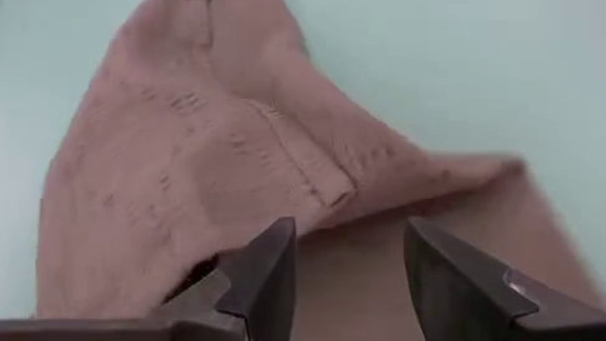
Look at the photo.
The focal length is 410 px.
<question>How far does the point at [6, 154] lie from the point of view of this shot in m?</question>
<answer>0.369 m.</answer>
<question>Estimate the distance between the camera and the point at [505, 120]. (in m)</question>
<answer>0.252 m.</answer>
<question>Tell me the distance between the camera and the point at [0, 307]. (in m)</question>
<answer>0.271 m.</answer>
<question>in the picture how much farther away the point at [489, 179] is than the point at [205, 289]
(in m)</question>
<answer>0.158 m.</answer>
<question>If I'm looking through this camera, how far away is the point at [386, 194] in m?</question>
<answer>0.210 m.</answer>
<question>Quick one: depth of the point at [8, 8] in m?</question>
<answer>0.550 m.</answer>
